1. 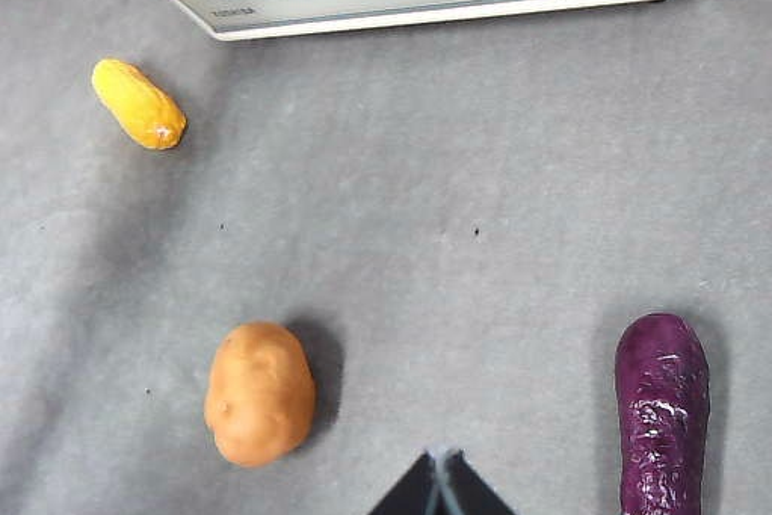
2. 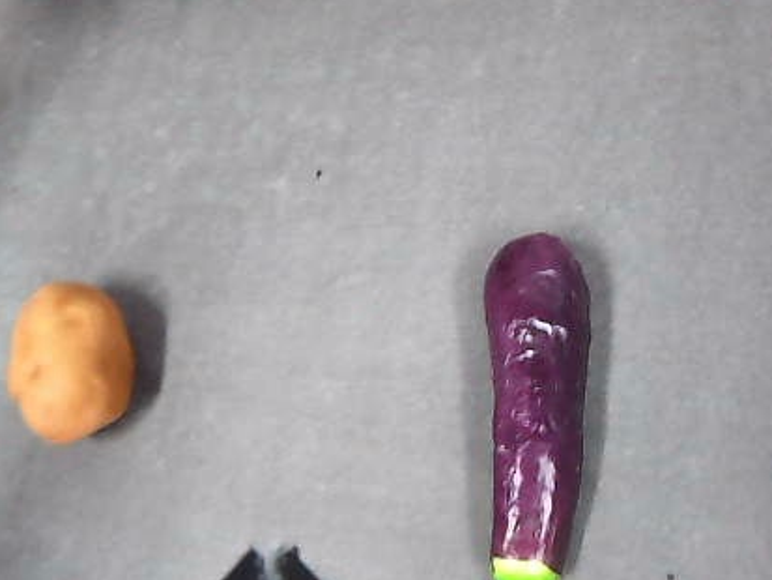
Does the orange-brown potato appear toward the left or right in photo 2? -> left
